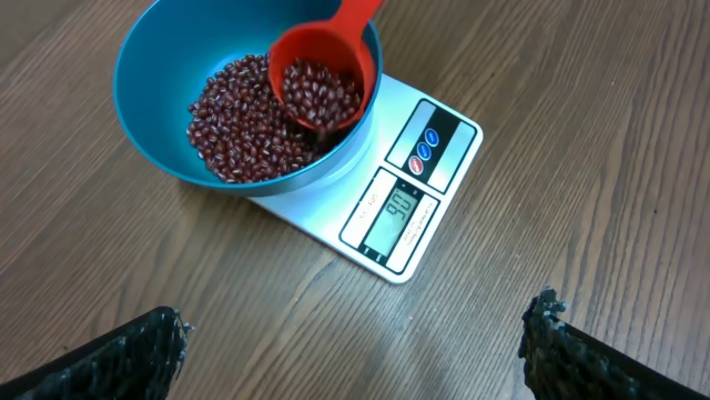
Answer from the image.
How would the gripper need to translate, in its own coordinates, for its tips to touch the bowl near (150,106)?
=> 14.1 cm to the left, then 2.3 cm up, then 17.7 cm forward
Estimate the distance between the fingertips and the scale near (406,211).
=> about 19.0 cm
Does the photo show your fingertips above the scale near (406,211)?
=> no
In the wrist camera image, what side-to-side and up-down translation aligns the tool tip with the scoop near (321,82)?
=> 2.2 cm to the left, then 3.9 cm up
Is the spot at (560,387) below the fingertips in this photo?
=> yes
